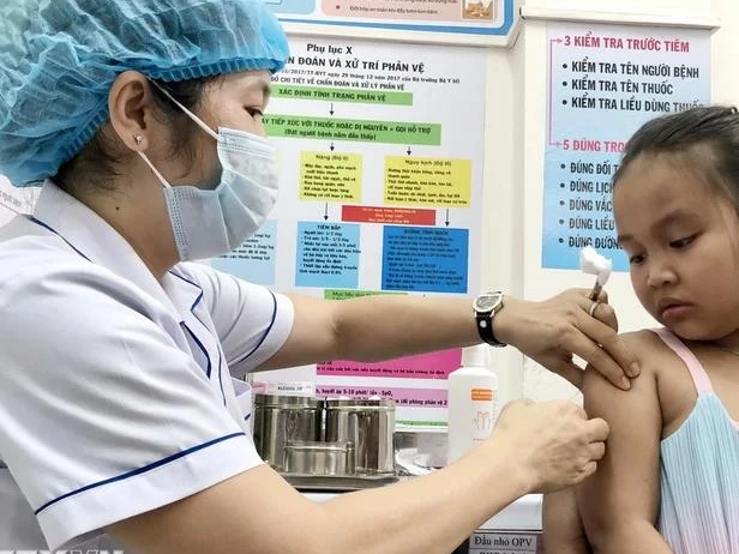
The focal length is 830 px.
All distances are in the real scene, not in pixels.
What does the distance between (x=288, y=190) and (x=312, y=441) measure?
776mm

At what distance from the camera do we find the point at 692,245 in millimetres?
1029

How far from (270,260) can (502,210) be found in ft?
1.90

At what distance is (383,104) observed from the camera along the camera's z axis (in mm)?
2055

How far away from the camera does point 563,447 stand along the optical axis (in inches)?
37.1

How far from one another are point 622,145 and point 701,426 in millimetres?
1132

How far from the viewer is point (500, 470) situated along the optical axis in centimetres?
88

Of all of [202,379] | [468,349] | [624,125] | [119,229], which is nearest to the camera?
[202,379]

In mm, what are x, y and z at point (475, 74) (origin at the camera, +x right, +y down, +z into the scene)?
(266, -506, 2060)

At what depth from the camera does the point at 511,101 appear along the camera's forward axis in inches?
80.5

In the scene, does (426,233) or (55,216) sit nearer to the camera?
(55,216)

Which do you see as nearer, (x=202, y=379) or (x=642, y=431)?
(x=202, y=379)

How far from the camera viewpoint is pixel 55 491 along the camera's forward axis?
69 centimetres

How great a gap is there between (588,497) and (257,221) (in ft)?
1.77

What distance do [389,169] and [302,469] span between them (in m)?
0.88

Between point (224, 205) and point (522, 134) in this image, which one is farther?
point (522, 134)

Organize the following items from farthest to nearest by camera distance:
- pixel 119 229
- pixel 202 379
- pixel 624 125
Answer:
1. pixel 624 125
2. pixel 119 229
3. pixel 202 379

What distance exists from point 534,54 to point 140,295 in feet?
4.68

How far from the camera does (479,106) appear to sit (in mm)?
2050

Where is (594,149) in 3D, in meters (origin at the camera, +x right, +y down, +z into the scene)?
(0.54, -0.31, 1.96)

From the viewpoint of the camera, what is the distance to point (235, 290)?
128 centimetres

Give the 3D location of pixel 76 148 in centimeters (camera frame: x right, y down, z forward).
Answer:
(-33, -14, 94)

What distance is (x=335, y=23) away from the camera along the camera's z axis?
6.77 feet
